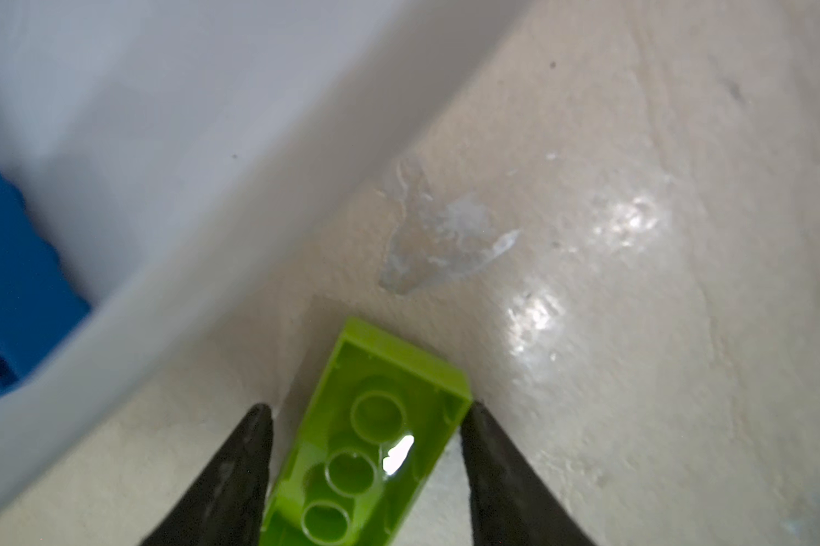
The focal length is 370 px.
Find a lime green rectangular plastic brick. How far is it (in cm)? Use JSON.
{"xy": [393, 398], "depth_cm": 8.6}
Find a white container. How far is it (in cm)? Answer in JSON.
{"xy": [188, 57], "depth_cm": 8.5}
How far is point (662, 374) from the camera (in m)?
0.090
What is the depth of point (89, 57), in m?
0.088
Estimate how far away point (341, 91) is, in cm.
8.4
